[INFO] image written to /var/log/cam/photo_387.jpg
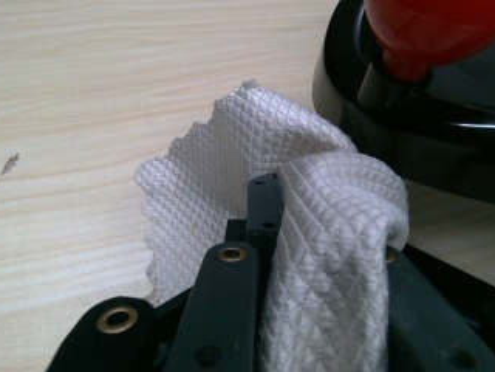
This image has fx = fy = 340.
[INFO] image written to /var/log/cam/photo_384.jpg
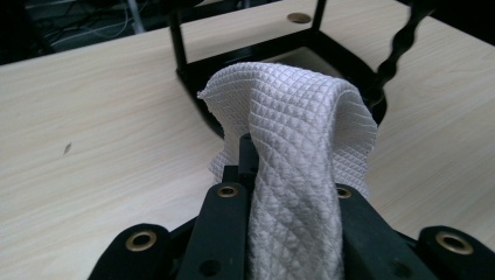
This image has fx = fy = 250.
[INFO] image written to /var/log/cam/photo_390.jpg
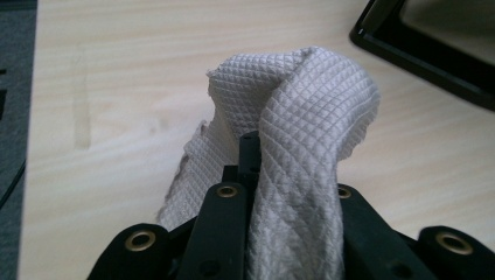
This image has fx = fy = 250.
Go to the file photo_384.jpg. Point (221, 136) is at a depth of 30.8 centimetres.
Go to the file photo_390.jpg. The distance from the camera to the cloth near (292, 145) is 7.4 centimetres.
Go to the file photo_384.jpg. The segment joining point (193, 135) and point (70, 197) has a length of 14.1 centimetres.
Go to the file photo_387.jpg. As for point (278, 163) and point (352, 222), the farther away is point (278, 163).
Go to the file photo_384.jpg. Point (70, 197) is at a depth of 25.4 centimetres.
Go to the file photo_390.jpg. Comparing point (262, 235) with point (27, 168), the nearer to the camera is point (262, 235).
